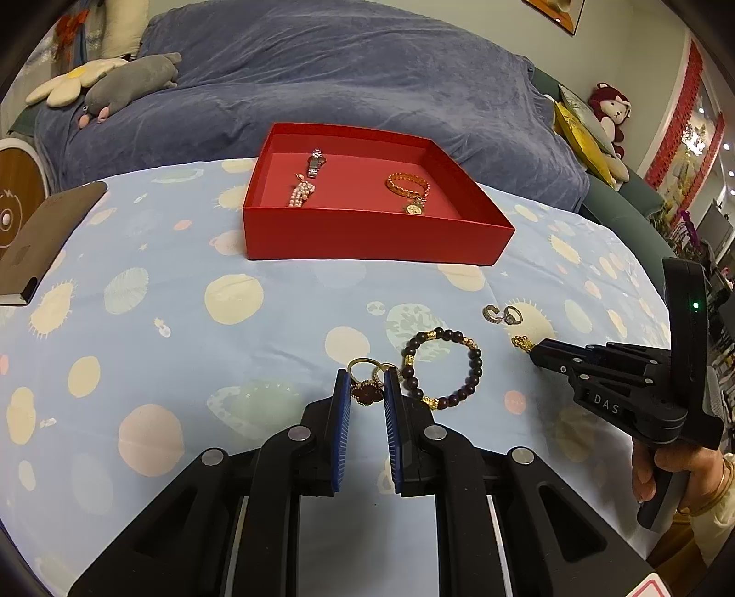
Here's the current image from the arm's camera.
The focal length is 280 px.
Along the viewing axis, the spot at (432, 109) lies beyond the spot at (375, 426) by 25.0 inches.
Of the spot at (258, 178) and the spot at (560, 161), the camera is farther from the spot at (560, 161).
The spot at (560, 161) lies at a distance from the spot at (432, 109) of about 24.4 inches.
